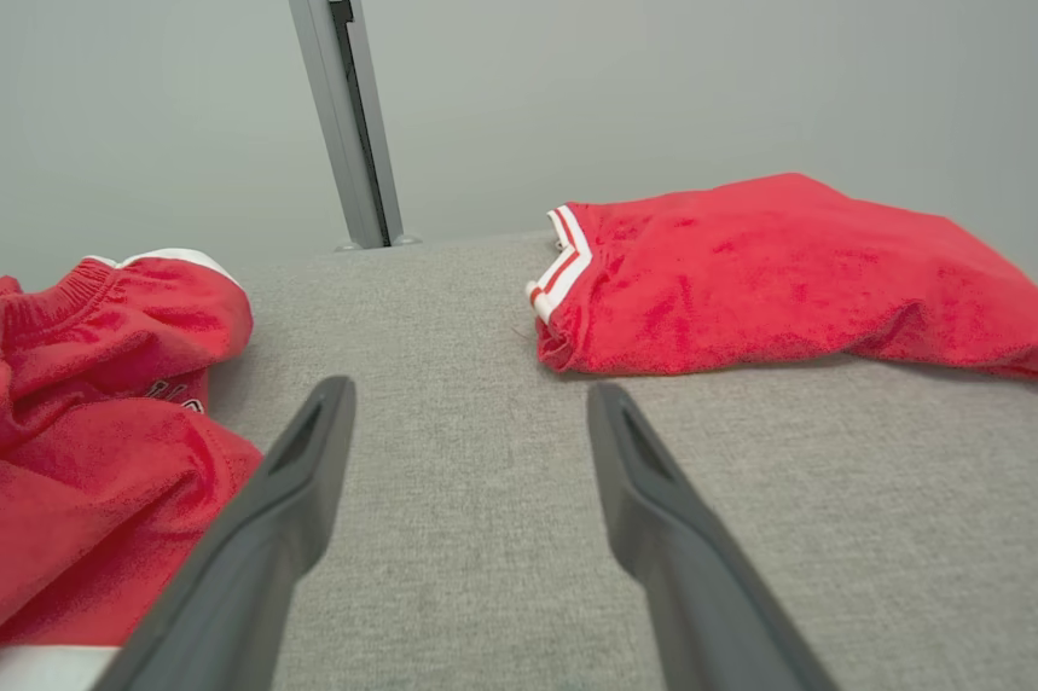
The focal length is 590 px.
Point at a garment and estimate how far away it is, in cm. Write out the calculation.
Pixel: (763, 271)
Edge pixels: (545, 272), (1025, 277)
Apparent size = √((1025 − 545)² + (277 − 272)²) = 480 px
Physical size ≈ 20.4 cm
Depth = focal length × physical size ÷ apparent size = 590 × 20.4 ÷ 480 = 25.1 cm
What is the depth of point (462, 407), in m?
0.24
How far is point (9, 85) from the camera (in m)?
0.59
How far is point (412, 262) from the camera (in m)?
0.38
